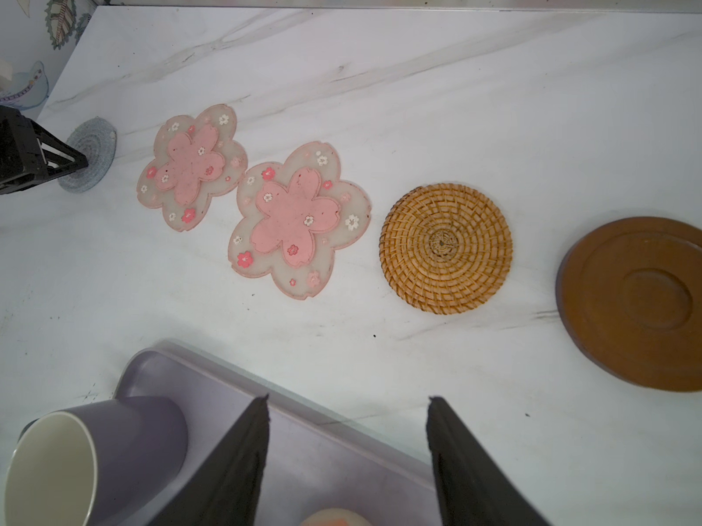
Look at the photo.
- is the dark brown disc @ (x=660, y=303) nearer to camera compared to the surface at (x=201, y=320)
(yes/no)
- yes
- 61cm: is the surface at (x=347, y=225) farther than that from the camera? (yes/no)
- no
